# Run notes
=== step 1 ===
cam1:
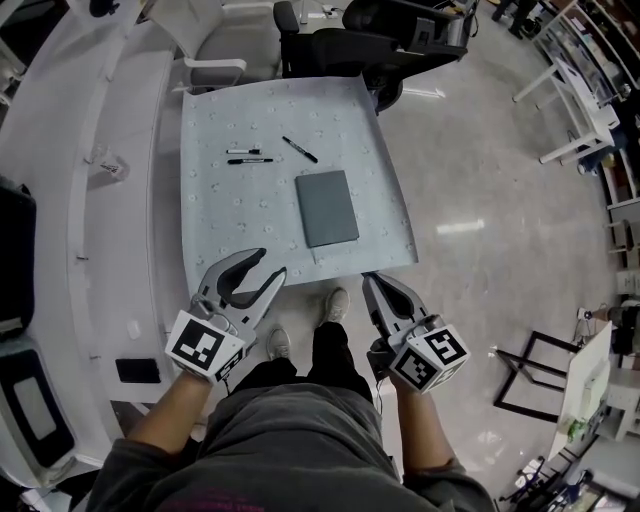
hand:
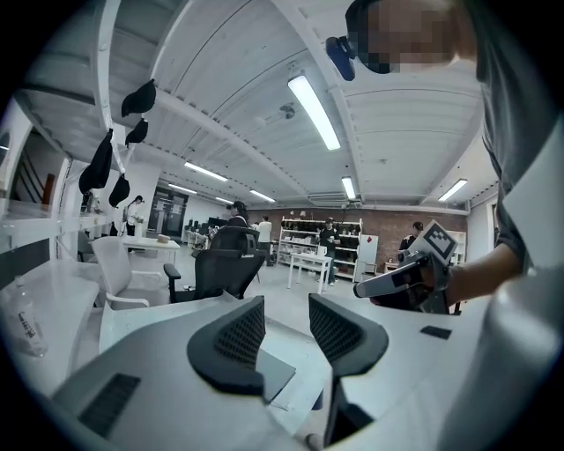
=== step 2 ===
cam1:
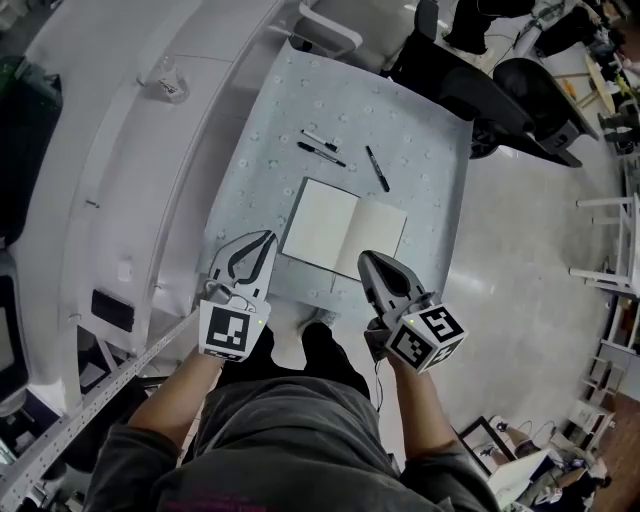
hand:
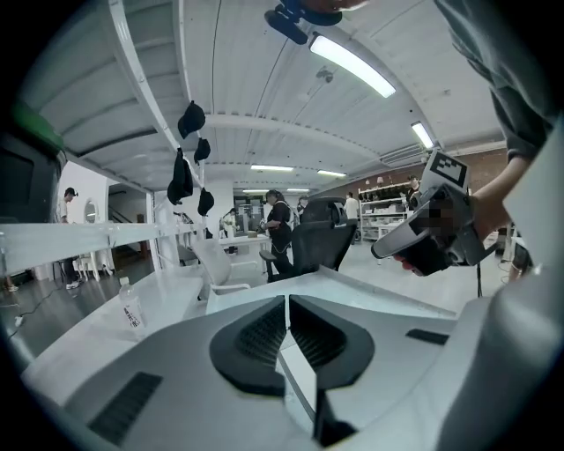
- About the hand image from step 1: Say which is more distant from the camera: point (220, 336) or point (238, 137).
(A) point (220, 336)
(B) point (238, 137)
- (B) point (238, 137)
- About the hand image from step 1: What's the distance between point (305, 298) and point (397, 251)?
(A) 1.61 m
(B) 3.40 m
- (B) 3.40 m
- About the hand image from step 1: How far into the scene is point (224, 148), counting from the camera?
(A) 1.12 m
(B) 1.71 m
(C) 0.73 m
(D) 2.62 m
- (D) 2.62 m
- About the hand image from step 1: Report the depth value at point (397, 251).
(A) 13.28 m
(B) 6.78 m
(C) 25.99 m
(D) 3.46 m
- (D) 3.46 m
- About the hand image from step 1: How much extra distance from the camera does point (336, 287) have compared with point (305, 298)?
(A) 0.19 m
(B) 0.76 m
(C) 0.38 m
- (B) 0.76 m
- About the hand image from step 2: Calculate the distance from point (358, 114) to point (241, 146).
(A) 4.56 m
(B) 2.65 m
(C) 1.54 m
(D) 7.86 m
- (B) 2.65 m
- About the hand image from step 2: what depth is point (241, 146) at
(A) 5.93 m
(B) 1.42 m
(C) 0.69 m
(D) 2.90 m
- (D) 2.90 m
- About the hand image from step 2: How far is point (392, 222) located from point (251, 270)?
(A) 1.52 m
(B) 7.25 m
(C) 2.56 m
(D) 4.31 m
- (D) 4.31 m
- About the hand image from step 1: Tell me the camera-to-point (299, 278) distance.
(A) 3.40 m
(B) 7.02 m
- (A) 3.40 m
